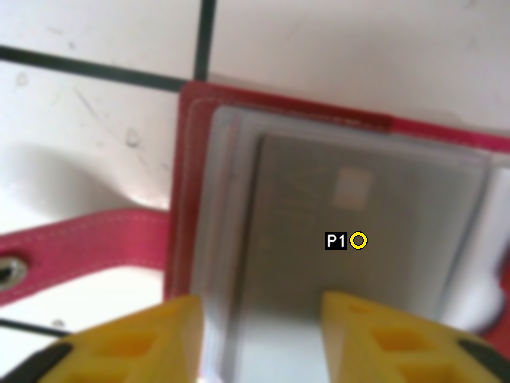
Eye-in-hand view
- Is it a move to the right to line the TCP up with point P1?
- Yes
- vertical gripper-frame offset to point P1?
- 2.3 cm up
